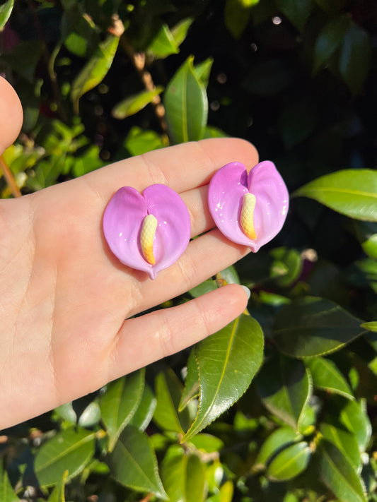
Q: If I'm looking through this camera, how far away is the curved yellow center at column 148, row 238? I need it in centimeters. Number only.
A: 28.3
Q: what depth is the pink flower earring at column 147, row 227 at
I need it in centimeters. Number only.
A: 28.6
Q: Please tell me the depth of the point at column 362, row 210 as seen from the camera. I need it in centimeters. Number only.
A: 24.9
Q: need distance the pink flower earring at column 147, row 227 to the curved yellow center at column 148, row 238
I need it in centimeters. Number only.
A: 0.5
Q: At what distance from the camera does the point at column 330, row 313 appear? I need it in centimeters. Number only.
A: 26.1
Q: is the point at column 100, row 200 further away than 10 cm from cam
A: yes
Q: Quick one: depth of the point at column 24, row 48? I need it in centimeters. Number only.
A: 27.5
